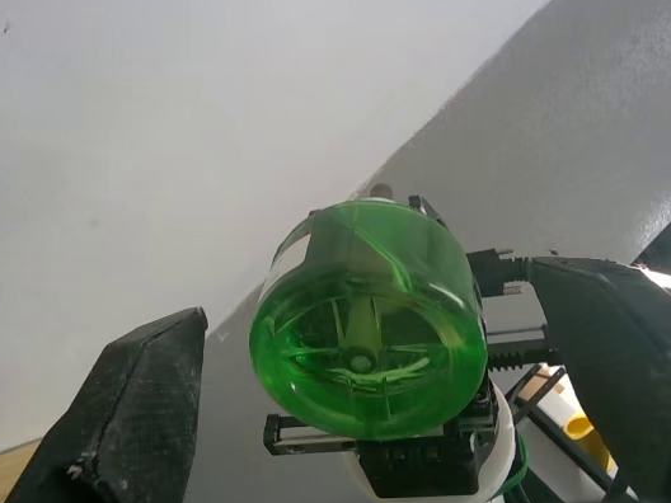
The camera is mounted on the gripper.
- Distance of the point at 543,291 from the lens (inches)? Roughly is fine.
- Maybe 4 in.
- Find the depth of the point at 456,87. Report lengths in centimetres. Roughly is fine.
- Close to 64 cm.
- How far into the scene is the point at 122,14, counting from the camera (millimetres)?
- Estimated at 225 mm.
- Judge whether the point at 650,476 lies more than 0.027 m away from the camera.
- yes
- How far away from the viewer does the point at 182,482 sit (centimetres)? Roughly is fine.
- Looks like 8 cm.
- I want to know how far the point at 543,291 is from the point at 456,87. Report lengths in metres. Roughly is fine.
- I'd say 0.59 m.
